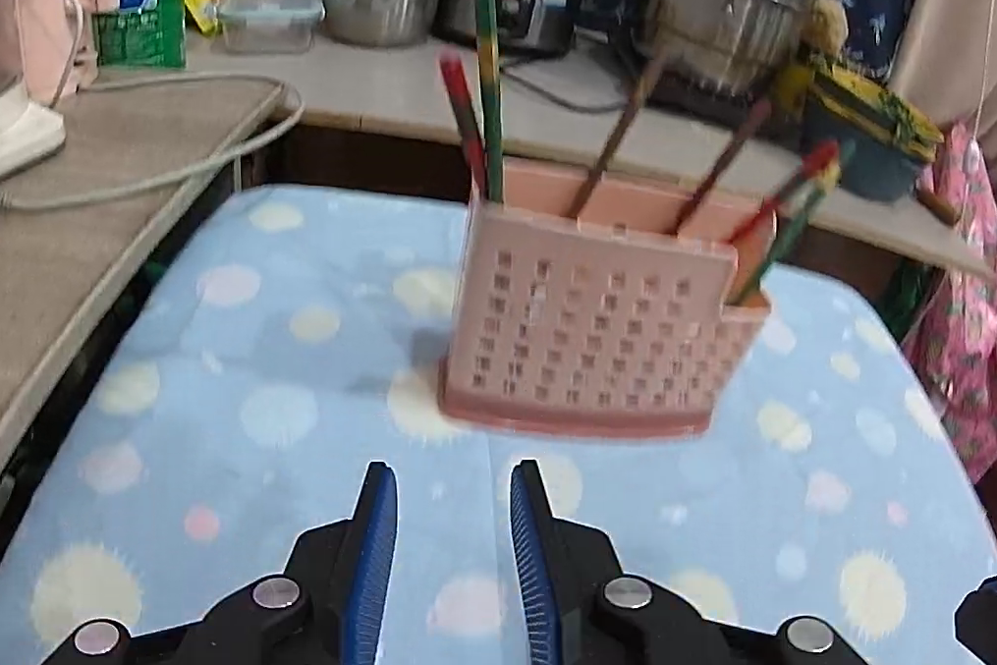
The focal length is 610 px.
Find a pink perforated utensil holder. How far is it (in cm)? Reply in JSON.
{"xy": [599, 323], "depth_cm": 32.0}
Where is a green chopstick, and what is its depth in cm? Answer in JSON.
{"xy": [496, 128], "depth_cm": 25.2}
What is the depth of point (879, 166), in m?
0.694
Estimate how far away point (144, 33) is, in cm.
59.8
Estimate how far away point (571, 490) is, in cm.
33.9
